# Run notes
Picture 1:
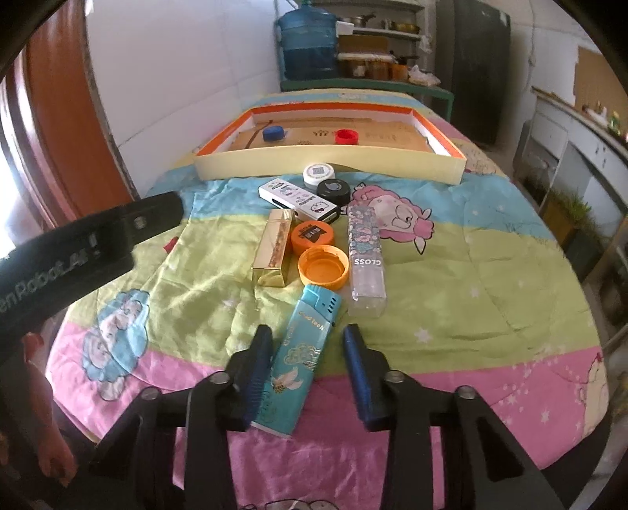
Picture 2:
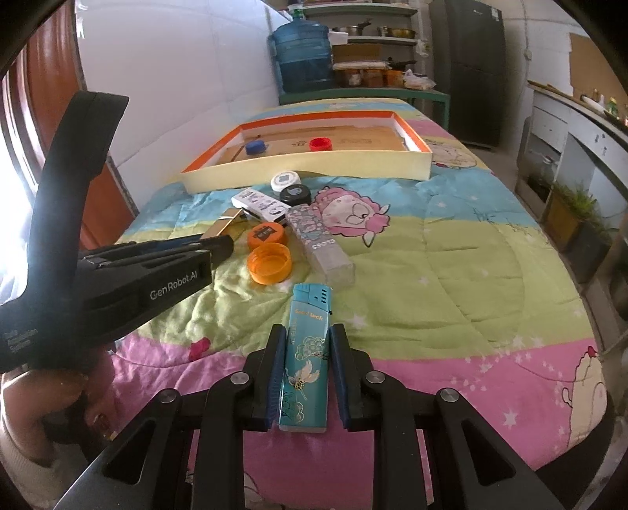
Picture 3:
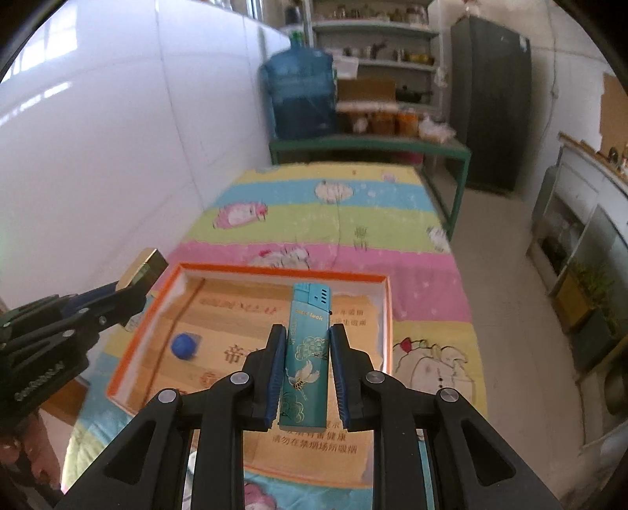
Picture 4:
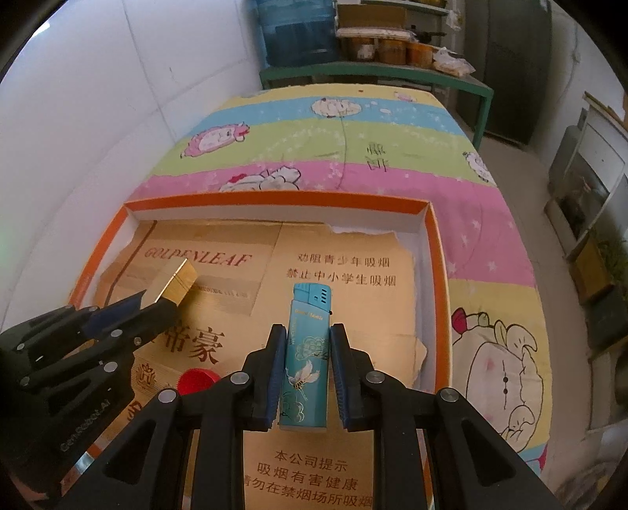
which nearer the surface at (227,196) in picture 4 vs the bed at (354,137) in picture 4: The surface at (227,196) in picture 4
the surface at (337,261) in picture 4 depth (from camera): 6.6 inches
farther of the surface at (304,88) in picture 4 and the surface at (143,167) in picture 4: The surface at (304,88) in picture 4
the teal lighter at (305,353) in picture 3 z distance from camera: 4.3 inches
